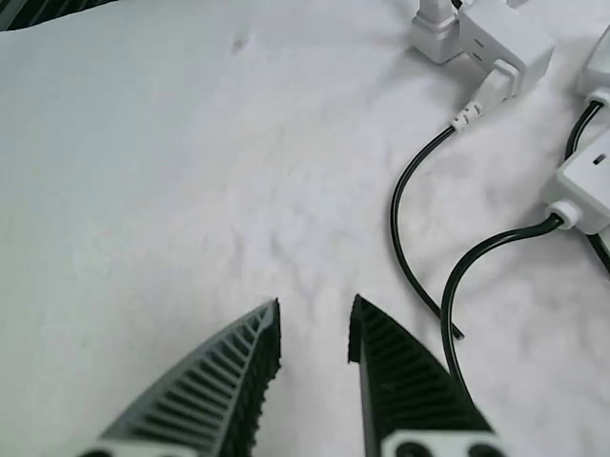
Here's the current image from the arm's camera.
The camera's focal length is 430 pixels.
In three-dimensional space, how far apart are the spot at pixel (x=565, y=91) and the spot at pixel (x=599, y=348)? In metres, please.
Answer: 0.136 metres
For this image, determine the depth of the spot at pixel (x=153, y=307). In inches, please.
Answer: 9.0 inches
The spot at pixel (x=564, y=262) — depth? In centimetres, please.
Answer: 18.2 centimetres
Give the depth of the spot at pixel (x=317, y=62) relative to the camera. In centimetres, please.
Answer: 29.6 centimetres
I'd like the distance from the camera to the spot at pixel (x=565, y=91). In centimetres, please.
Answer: 22.6 centimetres
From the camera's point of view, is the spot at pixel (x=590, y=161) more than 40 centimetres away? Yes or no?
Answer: no
